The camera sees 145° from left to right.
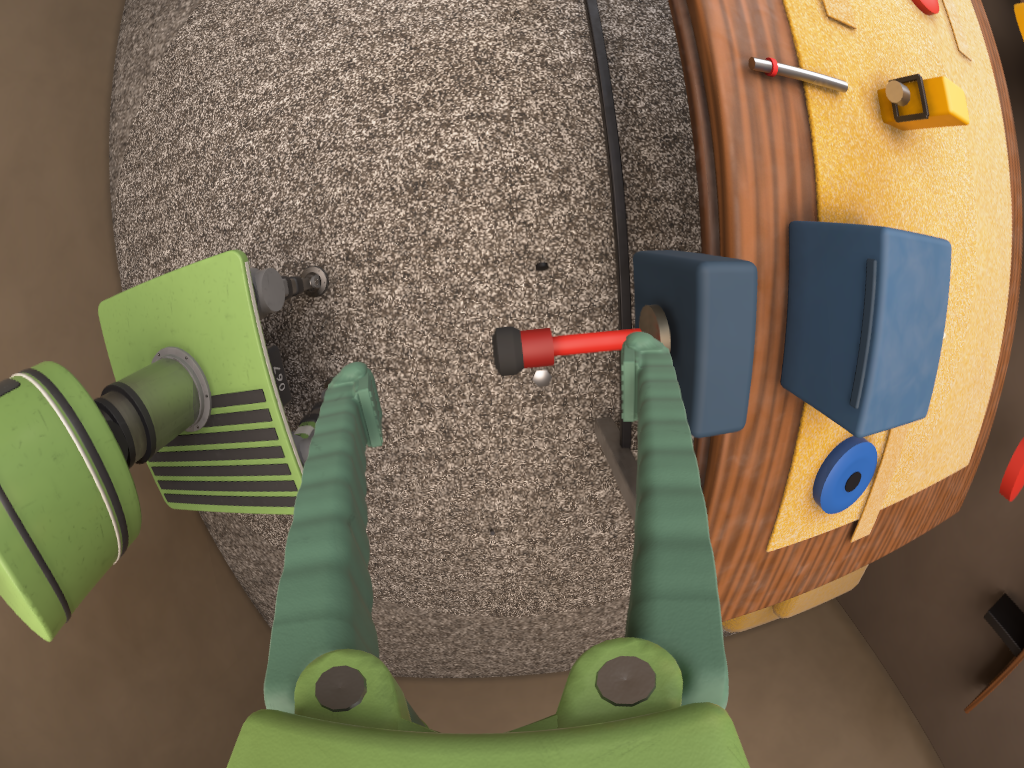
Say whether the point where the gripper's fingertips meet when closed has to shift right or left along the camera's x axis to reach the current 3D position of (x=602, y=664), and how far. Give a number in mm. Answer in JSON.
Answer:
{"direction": "right", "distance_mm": 22}

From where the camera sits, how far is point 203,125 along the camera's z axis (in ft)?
2.928

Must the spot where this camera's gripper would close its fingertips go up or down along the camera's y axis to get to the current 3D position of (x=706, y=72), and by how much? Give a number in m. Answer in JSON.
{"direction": "up", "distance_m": 0.338}

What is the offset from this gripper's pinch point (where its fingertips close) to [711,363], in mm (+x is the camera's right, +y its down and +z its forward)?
(144, -11, 21)

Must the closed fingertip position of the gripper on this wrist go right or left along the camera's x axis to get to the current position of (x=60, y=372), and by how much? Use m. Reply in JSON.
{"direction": "left", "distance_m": 0.637}

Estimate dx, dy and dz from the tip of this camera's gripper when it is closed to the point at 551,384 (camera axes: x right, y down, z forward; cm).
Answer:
(13.0, 0.5, 102.0)

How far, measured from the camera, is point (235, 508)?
792 mm

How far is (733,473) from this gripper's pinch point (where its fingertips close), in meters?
0.397

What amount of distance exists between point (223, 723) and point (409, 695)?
104.3 cm

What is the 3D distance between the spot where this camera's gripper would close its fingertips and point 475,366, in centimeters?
99.9

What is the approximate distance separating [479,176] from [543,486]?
1023 mm

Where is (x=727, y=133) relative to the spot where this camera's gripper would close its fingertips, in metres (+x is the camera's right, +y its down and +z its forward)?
(0.234, -0.260, 0.094)

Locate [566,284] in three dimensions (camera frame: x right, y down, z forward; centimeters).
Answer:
(15.8, -28.8, 114.6)

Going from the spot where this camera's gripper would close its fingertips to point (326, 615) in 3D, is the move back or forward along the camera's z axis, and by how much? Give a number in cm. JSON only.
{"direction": "back", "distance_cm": 16.6}

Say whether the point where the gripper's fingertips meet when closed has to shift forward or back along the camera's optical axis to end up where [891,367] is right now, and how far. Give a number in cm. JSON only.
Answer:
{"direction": "forward", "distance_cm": 2.6}

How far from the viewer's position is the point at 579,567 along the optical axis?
5.050 feet

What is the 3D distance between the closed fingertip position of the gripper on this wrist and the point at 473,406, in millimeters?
1047

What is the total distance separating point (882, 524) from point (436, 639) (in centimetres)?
189.4

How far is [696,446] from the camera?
0.507m

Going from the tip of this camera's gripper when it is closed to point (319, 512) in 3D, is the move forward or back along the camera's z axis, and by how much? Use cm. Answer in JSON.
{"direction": "back", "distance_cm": 13.0}
